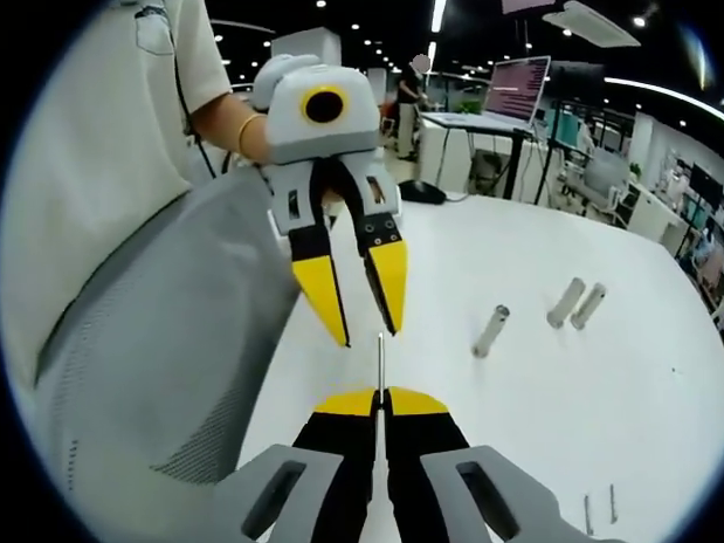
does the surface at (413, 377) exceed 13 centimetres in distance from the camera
Yes
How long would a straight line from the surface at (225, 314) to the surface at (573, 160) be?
roughly 314.8 centimetres
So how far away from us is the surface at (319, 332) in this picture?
Roughly 24.4 centimetres from the viewpoint.
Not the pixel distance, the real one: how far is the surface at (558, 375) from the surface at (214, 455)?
Somewhere around 35.4 centimetres.
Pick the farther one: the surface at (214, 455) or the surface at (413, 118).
The farther one is the surface at (413, 118).
